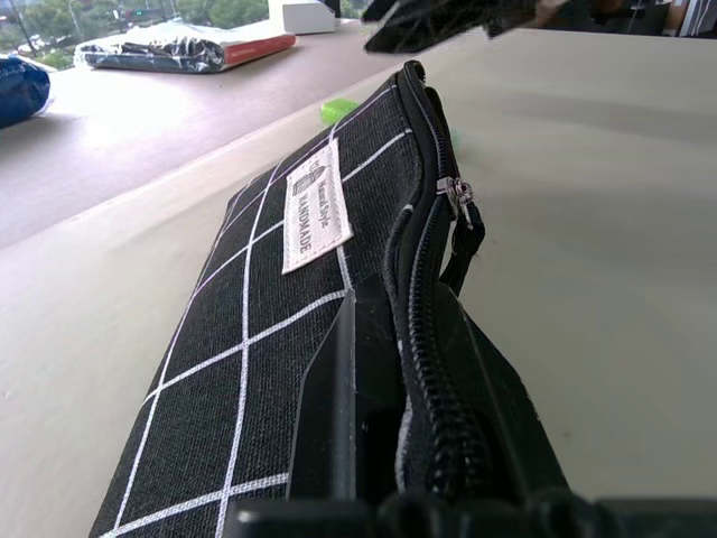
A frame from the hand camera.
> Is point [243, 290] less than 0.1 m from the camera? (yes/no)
no
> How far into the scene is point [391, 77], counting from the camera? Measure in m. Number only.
0.167
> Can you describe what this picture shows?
A close-up view from a gripper shows its dark jaws at a black zippered pouch with a white grid pattern on a pale surface, with a plastic-wrapped package and some greenery outside in the background.
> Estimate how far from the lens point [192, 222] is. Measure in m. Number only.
0.231
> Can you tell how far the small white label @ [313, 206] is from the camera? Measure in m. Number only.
0.149
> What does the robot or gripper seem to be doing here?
Gripping a zippered pouch
